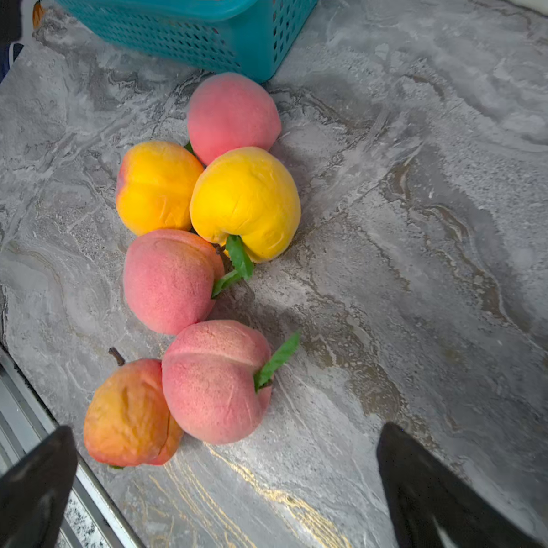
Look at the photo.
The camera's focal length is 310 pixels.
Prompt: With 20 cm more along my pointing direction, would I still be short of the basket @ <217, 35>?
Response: Yes.

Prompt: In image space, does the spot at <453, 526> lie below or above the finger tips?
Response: Below.

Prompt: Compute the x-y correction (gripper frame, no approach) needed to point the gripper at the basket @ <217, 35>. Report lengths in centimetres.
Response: 1.3 cm left, 13.6 cm up.

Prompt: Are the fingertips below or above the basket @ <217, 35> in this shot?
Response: Below.

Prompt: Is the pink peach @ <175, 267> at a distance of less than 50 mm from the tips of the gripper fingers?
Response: No.

